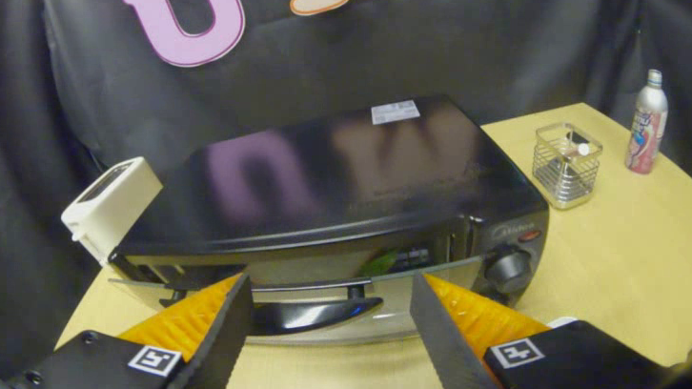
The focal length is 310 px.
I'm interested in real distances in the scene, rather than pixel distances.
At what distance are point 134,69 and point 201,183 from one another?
58.6 cm

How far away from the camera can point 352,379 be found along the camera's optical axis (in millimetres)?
258

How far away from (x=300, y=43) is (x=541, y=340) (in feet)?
2.050

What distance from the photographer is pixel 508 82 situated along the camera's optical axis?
22.72 inches

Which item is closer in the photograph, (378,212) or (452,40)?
(378,212)

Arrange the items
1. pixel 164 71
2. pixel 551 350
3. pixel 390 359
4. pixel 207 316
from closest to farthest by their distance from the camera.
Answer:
pixel 551 350, pixel 207 316, pixel 390 359, pixel 164 71

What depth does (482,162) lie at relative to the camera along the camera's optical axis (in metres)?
0.198

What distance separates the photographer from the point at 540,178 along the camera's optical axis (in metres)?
0.426

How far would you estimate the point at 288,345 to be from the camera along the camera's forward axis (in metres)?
0.299

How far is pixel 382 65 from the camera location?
0.565 meters

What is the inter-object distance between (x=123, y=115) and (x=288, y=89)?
0.468 m

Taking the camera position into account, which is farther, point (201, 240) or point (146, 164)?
point (146, 164)

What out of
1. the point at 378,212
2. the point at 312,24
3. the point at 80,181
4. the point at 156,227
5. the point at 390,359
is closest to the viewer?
the point at 378,212

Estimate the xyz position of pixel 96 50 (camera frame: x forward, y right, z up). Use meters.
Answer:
(0.521, -0.642, 0.401)

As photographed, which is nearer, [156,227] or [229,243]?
[229,243]

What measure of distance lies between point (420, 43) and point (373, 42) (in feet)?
0.312

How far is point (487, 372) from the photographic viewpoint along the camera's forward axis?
0.068 metres

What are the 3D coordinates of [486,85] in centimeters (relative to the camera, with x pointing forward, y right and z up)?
(58.6, 30.7, 26.0)

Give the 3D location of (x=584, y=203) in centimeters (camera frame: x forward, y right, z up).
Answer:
(37.6, 36.5, -2.9)

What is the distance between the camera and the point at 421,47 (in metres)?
0.536

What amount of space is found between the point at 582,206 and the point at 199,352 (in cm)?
49.9

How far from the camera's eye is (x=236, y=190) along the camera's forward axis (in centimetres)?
24.1

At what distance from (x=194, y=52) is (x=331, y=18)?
0.311 m
